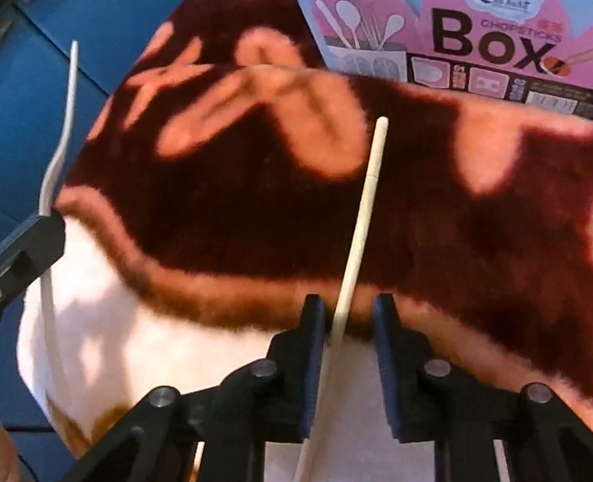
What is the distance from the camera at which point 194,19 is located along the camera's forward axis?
0.255m

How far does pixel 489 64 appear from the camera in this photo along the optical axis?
11.3cm

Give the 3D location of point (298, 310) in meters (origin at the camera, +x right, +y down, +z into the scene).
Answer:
(0.001, 0.028, 0.133)

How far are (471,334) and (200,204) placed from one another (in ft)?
0.453

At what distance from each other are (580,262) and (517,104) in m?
0.079

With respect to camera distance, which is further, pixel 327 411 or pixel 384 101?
pixel 384 101

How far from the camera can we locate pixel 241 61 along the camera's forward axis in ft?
0.737

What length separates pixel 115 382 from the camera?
0.161 m

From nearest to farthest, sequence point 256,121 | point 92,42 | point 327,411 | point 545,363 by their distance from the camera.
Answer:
1. point 545,363
2. point 327,411
3. point 256,121
4. point 92,42

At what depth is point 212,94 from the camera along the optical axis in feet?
0.637

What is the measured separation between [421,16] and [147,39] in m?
0.573

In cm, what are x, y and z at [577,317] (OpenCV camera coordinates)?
(10.1, 3.1, 9.0)

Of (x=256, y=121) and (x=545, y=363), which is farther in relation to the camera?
(x=256, y=121)

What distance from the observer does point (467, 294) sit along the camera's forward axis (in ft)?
0.360

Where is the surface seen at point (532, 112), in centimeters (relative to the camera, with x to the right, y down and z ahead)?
(10.7, -5.9, 11.9)

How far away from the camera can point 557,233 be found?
0.101 m

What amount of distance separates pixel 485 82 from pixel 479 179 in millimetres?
51

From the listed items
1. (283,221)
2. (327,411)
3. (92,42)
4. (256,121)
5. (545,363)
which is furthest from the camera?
(92,42)

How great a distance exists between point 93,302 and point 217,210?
0.108 meters

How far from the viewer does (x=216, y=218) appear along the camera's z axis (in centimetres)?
16.3

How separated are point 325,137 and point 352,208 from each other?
0.040m

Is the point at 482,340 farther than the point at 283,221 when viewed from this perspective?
No

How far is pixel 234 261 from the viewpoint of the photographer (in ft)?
0.498
